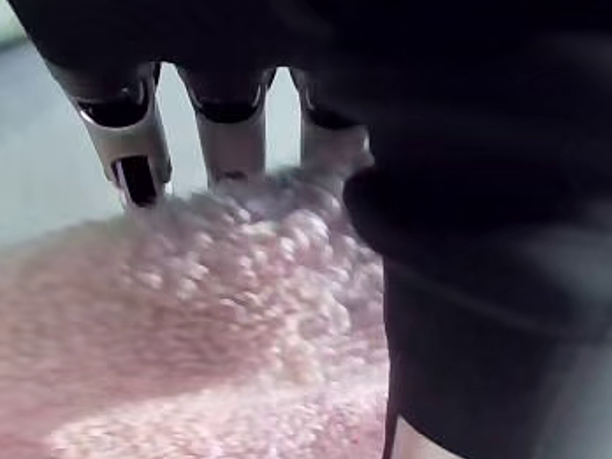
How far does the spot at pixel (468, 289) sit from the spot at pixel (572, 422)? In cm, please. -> Just about 2.3 cm.
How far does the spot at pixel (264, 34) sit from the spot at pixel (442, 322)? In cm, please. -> Just about 4.8 cm.
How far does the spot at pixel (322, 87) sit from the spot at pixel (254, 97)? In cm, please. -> Just about 5.6 cm.
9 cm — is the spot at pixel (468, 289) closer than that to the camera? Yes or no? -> yes
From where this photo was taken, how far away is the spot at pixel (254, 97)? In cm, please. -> The camera is 13.2 cm from the spot at pixel (254, 97).
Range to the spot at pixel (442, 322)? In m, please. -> I'd estimate 0.069 m.
